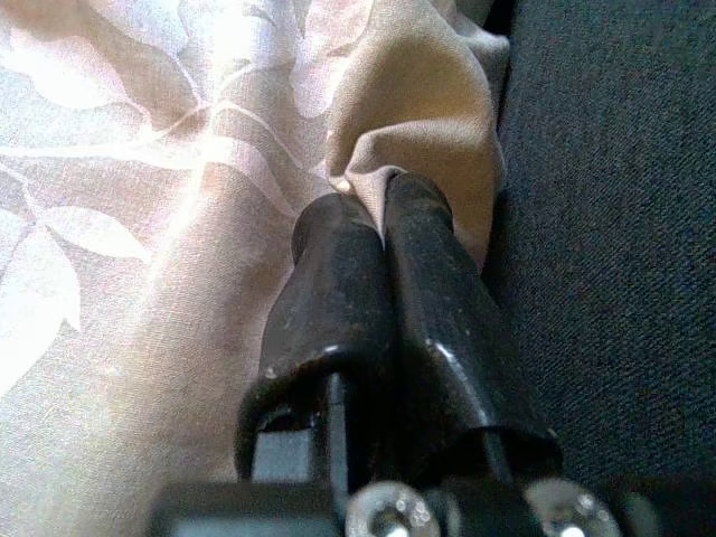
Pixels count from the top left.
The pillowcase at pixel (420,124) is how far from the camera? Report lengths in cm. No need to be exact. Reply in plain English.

The pillowcase at pixel (420,124) is at a depth of 11 centimetres.

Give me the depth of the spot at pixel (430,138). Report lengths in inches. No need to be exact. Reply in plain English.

From where the picture was taken, the spot at pixel (430,138) is about 4 inches away.

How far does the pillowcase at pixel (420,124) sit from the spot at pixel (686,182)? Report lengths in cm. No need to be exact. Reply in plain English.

A string stretched from the spot at pixel (686,182) to the pillowcase at pixel (420,124) would measure 7 centimetres.

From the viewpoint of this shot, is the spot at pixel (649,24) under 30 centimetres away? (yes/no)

yes

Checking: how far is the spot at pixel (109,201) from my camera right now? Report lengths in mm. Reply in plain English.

In this image, the depth of the spot at pixel (109,201) is roughly 99 millimetres.

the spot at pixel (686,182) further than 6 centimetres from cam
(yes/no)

yes

